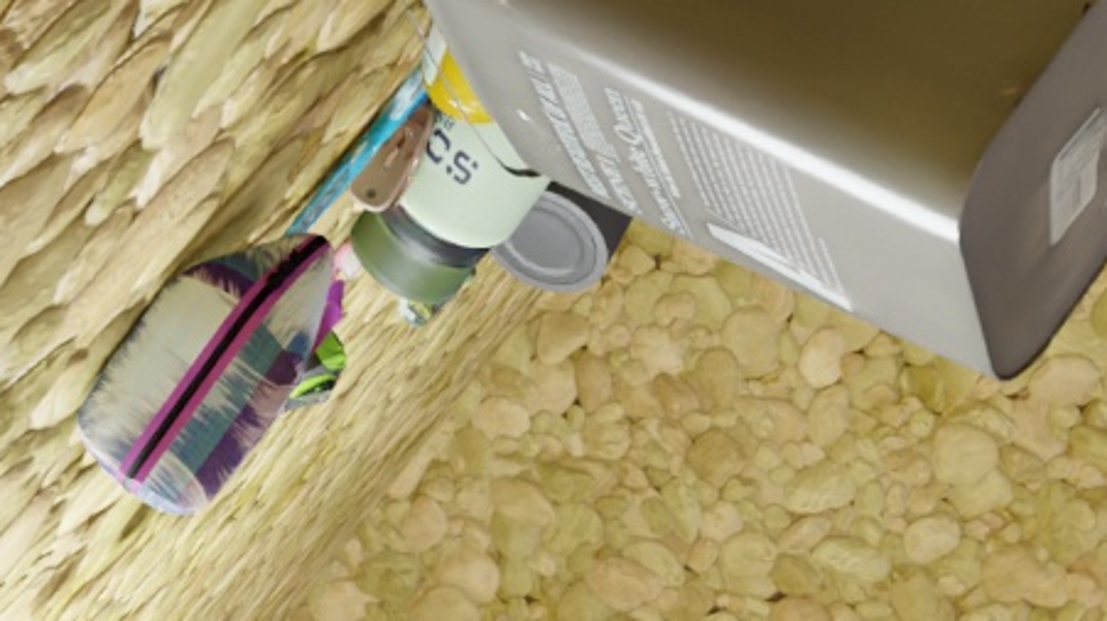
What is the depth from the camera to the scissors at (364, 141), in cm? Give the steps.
Edges: (426, 77), (294, 235)
Real size across the line of sight ≈ 9.6 cm
Size in pixels = sqrt((426 - 294)^2 + (235 - 77)^2) = 206 px
Focal length ≈ 2250 px
Depth = focal length * real size / size in pixels = 2250 * 9.6 / 206 = 104.9 cm
